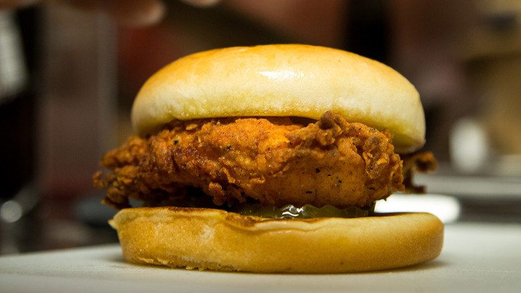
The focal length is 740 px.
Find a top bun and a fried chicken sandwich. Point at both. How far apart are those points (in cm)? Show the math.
Top bun: pixel (282, 89), depth: about 24.5 cm
Fried chicken sandwich: pixel (272, 165), depth: about 24.3 cm
Gap across the image: about 2.5 cm
Depth gap = 24.5 - 24.3 = 0.2 cm
Total distance = sqrt(gap across the image^2 + depth gap^2) = sqrt(2.5^2 + 0.2^2) = 2.5 cm
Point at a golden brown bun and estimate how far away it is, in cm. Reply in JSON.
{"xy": [275, 241], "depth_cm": 23.8}
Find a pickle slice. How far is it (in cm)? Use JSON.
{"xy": [300, 211], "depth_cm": 25.2}
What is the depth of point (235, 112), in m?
0.25
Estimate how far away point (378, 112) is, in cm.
25.6
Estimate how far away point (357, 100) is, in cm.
25.2
